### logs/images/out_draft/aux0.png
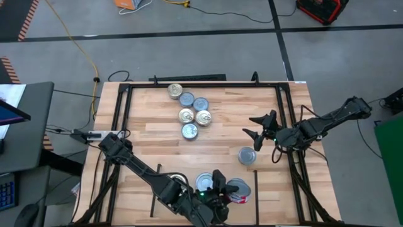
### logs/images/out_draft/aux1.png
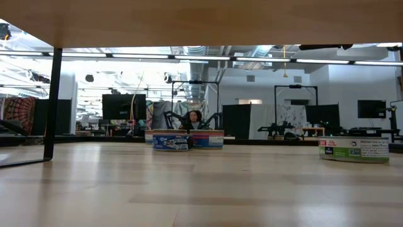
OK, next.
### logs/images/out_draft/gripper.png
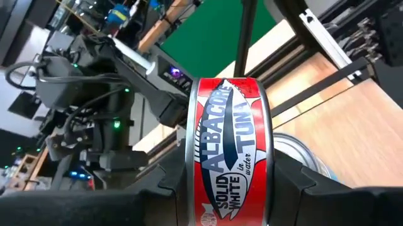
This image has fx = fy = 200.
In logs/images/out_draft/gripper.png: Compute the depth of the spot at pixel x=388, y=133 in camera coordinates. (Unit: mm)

175mm

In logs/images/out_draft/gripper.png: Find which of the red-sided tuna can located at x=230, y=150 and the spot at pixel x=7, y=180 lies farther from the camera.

the spot at pixel x=7, y=180

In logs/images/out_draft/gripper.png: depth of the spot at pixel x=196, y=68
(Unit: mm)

1887mm

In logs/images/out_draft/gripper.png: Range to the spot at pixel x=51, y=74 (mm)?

263mm

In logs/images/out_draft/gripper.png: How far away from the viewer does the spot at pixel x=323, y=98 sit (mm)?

230mm

